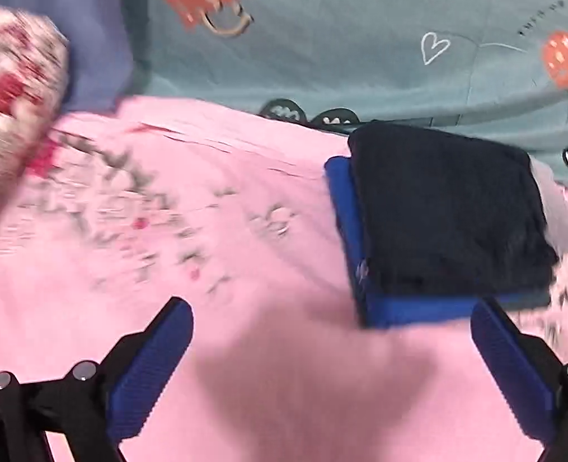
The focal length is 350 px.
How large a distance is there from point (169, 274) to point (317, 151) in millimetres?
250

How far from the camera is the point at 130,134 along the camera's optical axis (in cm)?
44.0

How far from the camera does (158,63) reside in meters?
0.490

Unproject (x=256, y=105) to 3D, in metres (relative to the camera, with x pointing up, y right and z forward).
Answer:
(0.186, -0.045, 0.490)

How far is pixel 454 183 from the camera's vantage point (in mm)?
270

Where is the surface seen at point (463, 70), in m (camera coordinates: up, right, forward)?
(0.234, 0.260, 0.416)

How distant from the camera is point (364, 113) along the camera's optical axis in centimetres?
47.0

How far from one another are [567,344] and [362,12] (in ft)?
1.650

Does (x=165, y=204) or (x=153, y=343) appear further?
(x=165, y=204)

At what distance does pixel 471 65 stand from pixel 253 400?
0.506 m

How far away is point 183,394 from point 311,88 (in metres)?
0.430

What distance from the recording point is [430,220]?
0.255 metres

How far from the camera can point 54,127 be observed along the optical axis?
0.422 meters

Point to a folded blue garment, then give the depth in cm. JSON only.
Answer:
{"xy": [420, 311], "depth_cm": 28.4}

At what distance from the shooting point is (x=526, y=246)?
251 mm

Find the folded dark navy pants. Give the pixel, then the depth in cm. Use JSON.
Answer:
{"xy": [448, 215], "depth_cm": 25.7}

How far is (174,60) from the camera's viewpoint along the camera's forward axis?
481 millimetres

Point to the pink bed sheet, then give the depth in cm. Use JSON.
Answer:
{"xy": [275, 406], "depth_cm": 25.0}

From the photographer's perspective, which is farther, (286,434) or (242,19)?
(242,19)

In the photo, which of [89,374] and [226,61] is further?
[226,61]
